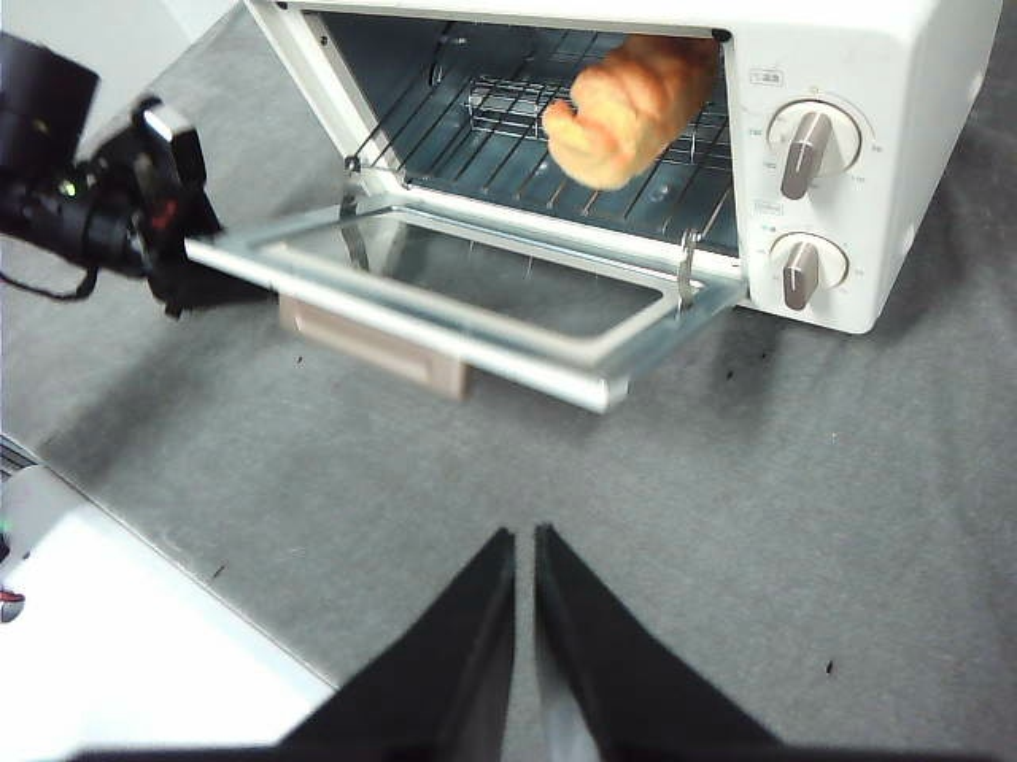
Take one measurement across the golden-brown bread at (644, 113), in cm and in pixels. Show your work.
Physical span ≈ 5.9 cm
Opposite edges: (595, 64), (674, 142)
Apparent span = √((674 − 595)² + (142 − 64)²) = 111 px
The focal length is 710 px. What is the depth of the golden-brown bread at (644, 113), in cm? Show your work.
Depth = focal length × physical span ÷ apparent span = 710 × 5.9 ÷ 111 = 37.7 cm
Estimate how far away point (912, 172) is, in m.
0.31
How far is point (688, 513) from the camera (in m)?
0.38
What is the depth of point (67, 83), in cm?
40.0
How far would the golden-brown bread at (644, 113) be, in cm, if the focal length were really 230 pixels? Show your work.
Depth = focal length × physical span ÷ apparent span = 230 × 5.9 ÷ 111 = 12.2 cm
